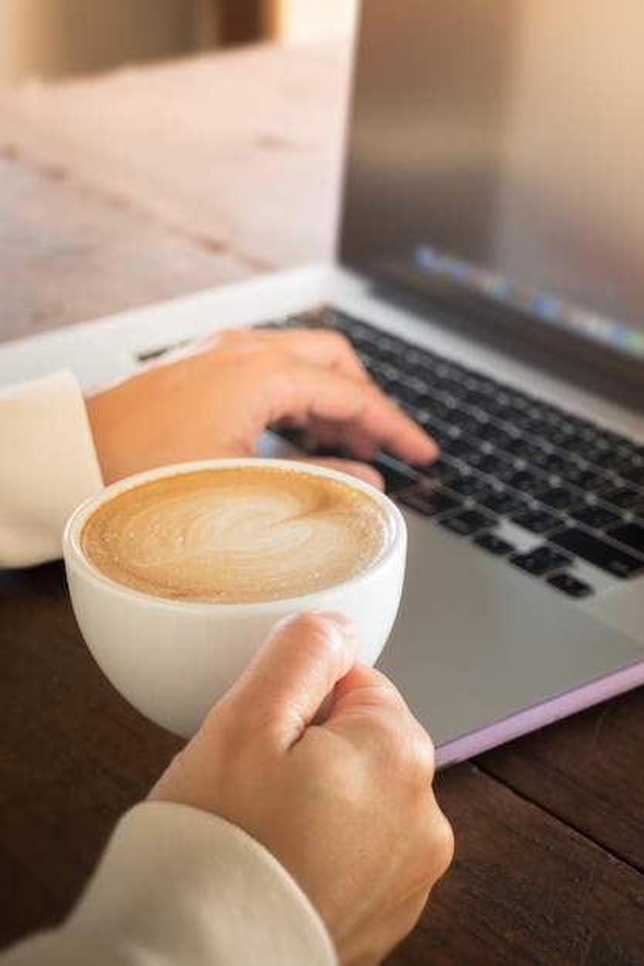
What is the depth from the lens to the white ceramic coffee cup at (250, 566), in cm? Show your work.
Edge pixels: (67, 585), (403, 585)
Actual span across the line of sight: about 11.6 cm
Span in pixels = 403 - 67 = 336 px
Focal length: about 1310 px
Depth = focal length * actual span / span in pixels = 1310 * 11.6 / 336 = 45.2 cm
